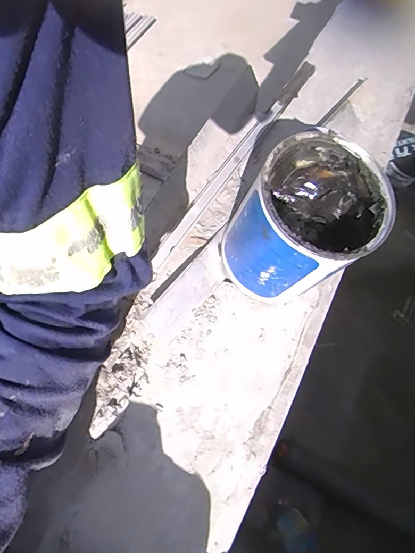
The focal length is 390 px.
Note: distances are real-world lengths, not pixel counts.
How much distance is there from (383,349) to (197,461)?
1.27 meters

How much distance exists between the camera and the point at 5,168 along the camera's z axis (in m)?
0.15

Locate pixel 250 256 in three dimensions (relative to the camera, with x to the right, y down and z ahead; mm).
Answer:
(35, -16, 319)

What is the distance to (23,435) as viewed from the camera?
0.655 feet

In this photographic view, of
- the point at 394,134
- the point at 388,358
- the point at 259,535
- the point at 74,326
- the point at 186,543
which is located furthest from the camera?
the point at 388,358

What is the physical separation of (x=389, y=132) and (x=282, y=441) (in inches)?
43.59

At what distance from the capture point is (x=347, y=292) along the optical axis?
144.8 centimetres

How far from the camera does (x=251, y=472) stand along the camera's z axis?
31.2 centimetres

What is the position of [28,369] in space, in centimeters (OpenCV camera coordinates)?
(-9.2, 4.8, 20.1)

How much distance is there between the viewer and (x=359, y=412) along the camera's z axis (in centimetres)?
137.1

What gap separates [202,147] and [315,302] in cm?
20.2

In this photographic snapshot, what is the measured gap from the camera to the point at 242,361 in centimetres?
35.2

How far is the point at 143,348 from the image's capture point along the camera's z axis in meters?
0.35

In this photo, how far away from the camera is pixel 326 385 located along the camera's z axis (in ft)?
4.67

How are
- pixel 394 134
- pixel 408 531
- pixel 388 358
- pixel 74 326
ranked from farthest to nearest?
pixel 388 358 > pixel 408 531 > pixel 394 134 > pixel 74 326

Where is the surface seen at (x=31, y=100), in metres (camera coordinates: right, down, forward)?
(-0.062, -0.062, 0.137)

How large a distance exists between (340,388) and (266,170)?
4.273 ft

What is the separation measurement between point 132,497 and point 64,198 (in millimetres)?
243

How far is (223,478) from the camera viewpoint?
309 millimetres

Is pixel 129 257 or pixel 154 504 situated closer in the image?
pixel 129 257

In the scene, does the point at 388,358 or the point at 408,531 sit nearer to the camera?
the point at 408,531

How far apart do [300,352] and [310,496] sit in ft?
3.61

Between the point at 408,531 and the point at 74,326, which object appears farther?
the point at 408,531
